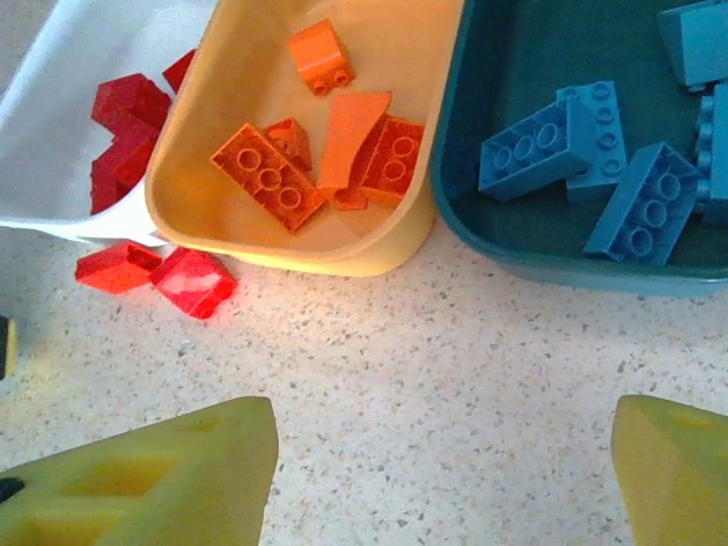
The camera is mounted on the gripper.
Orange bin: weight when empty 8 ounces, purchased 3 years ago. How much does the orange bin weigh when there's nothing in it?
The orange bin weighs 8 ounces when empty.
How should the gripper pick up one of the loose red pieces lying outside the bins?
Grip it gently by opposite sides.
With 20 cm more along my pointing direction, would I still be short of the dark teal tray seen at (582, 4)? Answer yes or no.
Yes.
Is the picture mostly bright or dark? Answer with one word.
Bright
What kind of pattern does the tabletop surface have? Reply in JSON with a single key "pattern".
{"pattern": "speckled"}
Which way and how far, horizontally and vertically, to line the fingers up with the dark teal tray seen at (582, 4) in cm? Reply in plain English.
It needs 9.3 cm right and 5.0 cm up.
